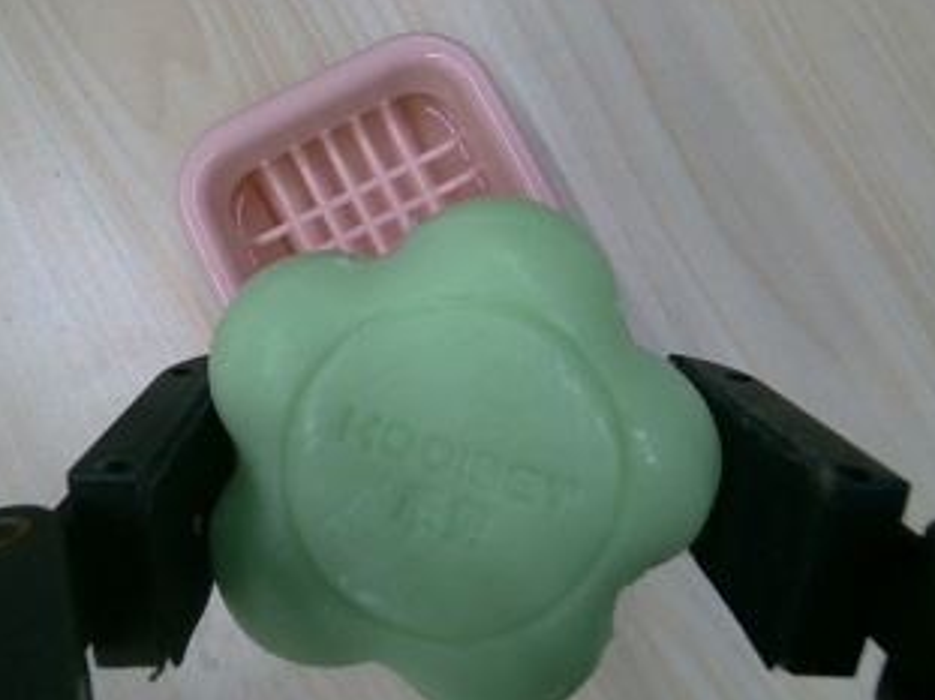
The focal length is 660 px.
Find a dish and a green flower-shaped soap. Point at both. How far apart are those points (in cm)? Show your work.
Dish: at (350, 166), depth ≈ 17.5 cm
Green flower-shaped soap: at (455, 449), depth ≈ 6.9 cm
Difference across the image ≈ 6.1 cm
Depth difference = 17.5 - 6.9 = 10.6 cm
Distance = √(difference across the image² + depth difference²) = √(6.1² + 10.6²) = 12.2 cm
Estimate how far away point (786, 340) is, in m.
0.187
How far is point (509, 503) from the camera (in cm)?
6.9
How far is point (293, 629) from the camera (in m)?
0.076
